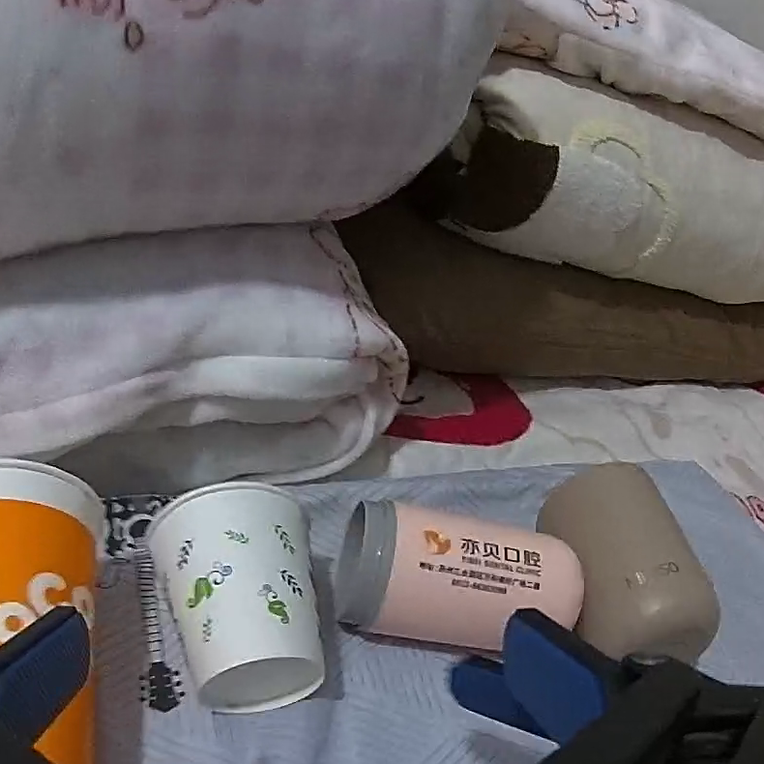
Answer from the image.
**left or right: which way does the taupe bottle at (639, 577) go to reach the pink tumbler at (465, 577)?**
left

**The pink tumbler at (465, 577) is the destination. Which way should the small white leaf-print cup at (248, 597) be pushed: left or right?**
right

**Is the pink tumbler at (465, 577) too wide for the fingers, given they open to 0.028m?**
Yes

